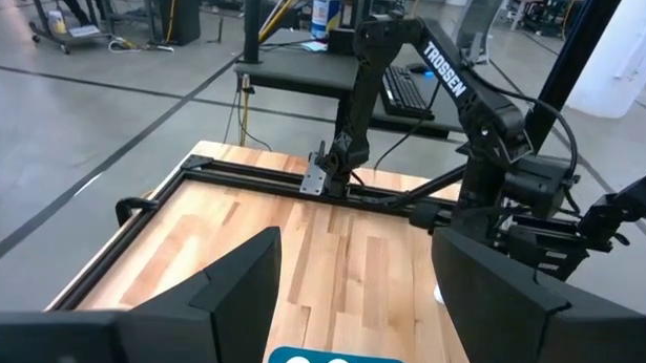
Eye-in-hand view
[request] Figure out whether pixel column 106, row 163 or pixel column 324, row 125 is nearer the camera.
[reply] pixel column 106, row 163
[request] How far off is pixel column 395, row 321 from whoever took this picture? Round it.
[reply] 0.57 m
[request] So how far away from us is pixel column 397, row 221 in this picture? Round it.
[reply] 0.78 m
